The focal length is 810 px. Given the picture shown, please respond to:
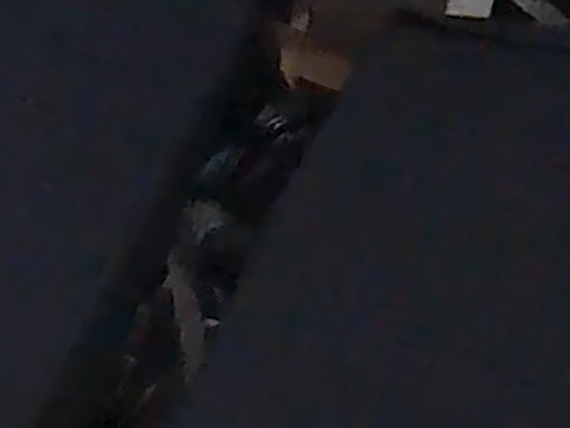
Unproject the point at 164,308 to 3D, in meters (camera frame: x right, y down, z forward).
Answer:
(-0.116, 0.093, 0.813)

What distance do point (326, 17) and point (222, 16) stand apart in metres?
0.137

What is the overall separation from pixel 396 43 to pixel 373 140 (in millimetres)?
127

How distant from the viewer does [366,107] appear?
41.59 inches

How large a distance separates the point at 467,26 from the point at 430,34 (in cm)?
4.7

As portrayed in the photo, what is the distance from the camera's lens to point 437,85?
1029 millimetres

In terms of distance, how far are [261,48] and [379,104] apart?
17.3 centimetres

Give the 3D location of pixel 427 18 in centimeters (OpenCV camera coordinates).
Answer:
(18.0, -24.6, 101.0)

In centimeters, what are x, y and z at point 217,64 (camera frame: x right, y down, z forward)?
(-8.6, -19.7, 108.8)

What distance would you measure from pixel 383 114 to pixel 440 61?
3.95 inches

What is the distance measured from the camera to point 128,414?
0.815 metres

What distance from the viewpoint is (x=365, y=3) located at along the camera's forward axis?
1.039 metres

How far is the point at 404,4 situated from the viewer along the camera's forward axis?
102.0 cm

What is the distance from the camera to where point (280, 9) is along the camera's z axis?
1.063 meters

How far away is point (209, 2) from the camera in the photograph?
1076 millimetres

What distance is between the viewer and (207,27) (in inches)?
42.56

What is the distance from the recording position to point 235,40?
1.080 m
